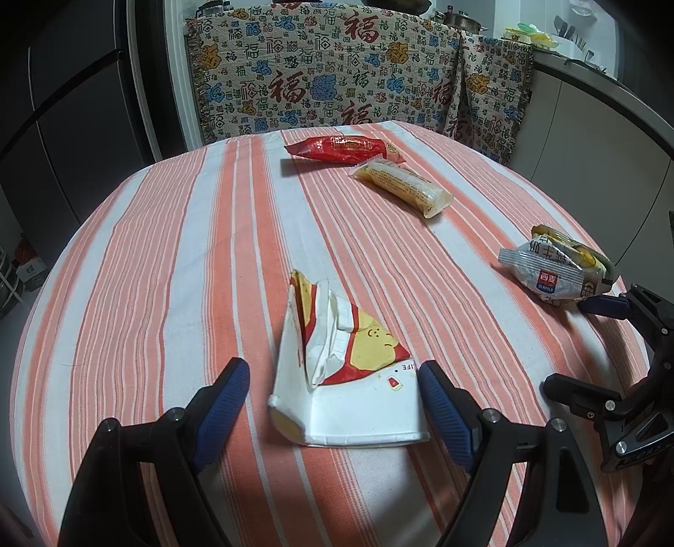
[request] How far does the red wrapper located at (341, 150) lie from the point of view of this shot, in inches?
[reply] about 9.3 in
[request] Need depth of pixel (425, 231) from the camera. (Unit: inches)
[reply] about 7.5 in
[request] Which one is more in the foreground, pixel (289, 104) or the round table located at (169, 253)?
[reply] the round table located at (169, 253)
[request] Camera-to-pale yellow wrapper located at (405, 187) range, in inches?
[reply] about 8.0 in
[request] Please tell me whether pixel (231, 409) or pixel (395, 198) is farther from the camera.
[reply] pixel (395, 198)
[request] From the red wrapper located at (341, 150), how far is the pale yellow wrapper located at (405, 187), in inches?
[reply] about 3.3 in
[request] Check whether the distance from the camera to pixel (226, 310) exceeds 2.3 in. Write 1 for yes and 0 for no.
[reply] 1
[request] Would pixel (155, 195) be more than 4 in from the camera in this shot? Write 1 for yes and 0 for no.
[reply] 1
